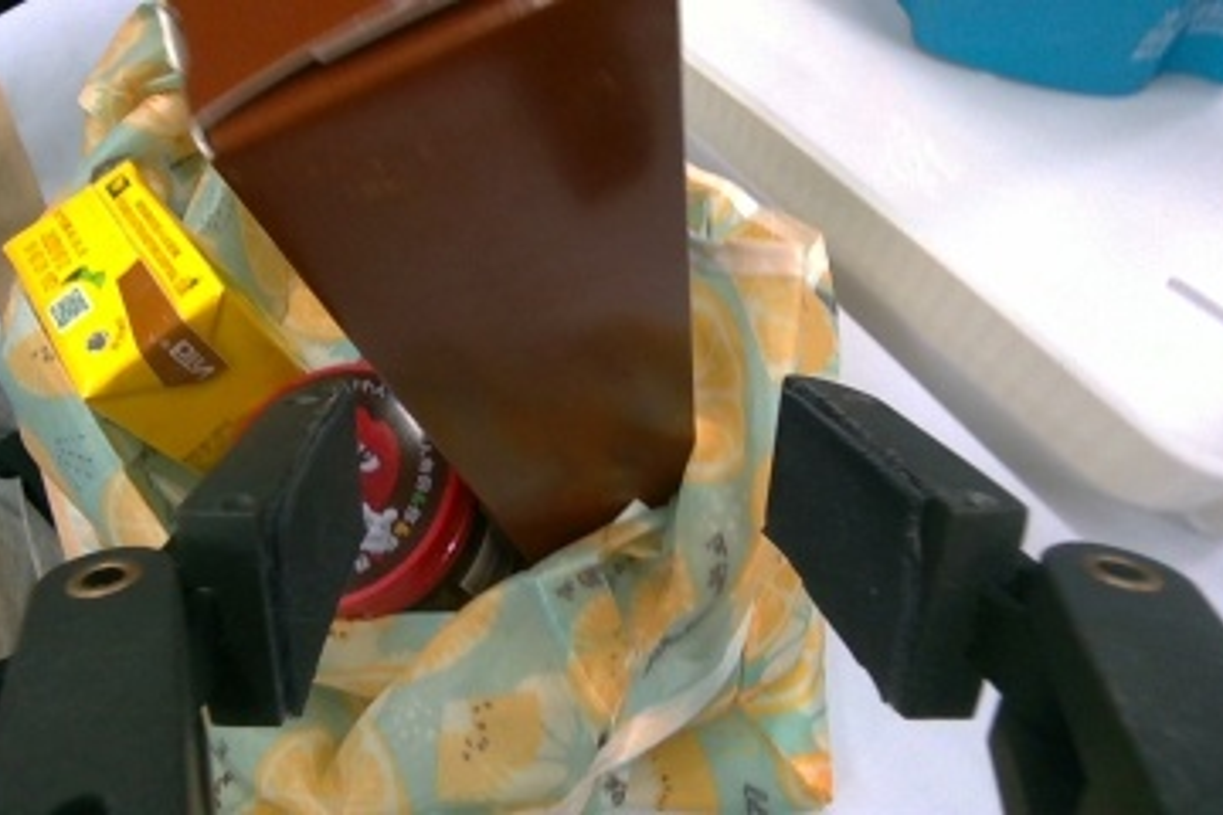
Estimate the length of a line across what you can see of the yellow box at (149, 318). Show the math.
Actual size ≈ 4.1 cm
Endpoints: (75, 384), (210, 265)
Size in pixels = √((210 − 75)² + (384 − 265)²) = 180 px
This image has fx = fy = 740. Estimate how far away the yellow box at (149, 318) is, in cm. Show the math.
Depth = focal length × actual size / size in pixels = 740 × 4.1 / 180 = 16.9 cm
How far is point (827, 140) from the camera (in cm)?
28.2
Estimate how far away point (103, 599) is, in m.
0.064
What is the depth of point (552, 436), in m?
0.141
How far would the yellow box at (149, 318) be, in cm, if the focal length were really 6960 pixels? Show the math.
Depth = focal length × actual size / size in pixels = 6960 × 4.1 / 180 = 158.5 cm
